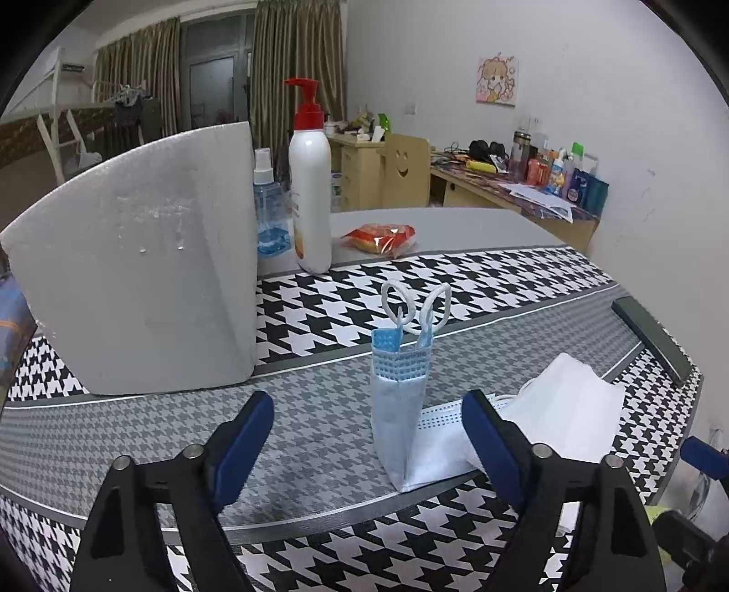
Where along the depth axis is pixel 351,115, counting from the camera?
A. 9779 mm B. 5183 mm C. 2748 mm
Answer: C
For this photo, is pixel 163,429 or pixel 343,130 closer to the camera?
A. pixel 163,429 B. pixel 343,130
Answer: A
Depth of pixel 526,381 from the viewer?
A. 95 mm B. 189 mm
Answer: B
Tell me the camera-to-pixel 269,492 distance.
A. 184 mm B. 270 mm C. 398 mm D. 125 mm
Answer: D
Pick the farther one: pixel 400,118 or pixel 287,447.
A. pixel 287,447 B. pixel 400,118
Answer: B
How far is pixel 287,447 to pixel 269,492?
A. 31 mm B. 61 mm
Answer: A
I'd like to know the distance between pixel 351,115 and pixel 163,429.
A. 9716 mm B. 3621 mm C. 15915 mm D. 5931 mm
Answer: B
